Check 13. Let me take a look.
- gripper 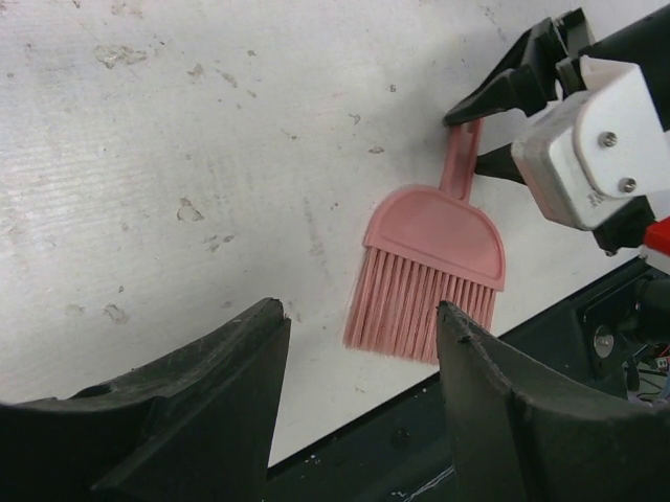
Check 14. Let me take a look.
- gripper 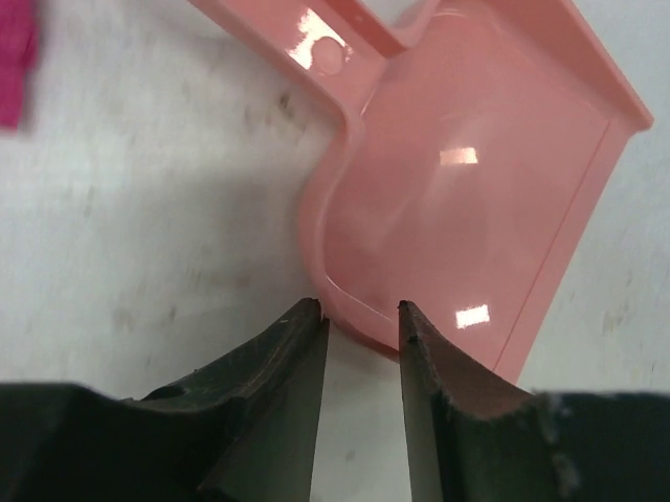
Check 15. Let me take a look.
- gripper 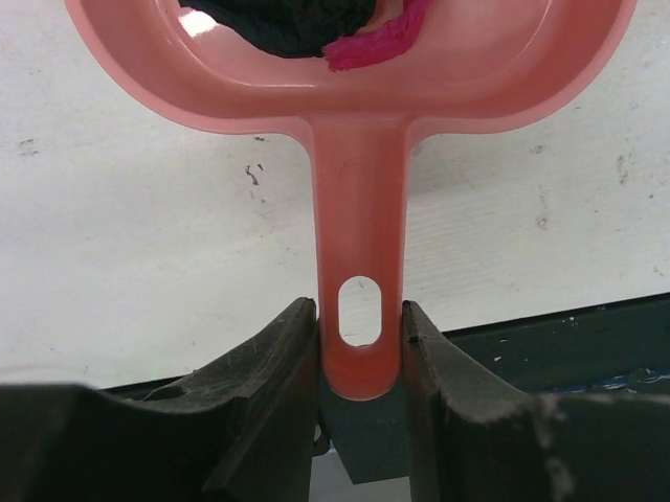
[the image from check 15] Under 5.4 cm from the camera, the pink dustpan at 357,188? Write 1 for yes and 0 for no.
0
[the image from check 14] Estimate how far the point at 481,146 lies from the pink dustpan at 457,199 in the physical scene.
2.4 cm
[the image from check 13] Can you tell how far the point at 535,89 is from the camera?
21.8 cm
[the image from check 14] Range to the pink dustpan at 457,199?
17.3 cm
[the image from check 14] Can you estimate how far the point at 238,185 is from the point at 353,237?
4.3 cm
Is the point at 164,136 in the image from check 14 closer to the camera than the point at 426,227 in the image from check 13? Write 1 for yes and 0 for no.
1
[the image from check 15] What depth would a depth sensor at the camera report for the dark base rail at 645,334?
23.3 cm
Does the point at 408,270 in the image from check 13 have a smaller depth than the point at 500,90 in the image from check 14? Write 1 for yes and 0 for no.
0
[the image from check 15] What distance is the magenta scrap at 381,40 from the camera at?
13.1 cm
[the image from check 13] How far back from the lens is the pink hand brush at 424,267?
30.3 cm
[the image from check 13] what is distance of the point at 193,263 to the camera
23.9 cm
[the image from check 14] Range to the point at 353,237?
16.3 cm
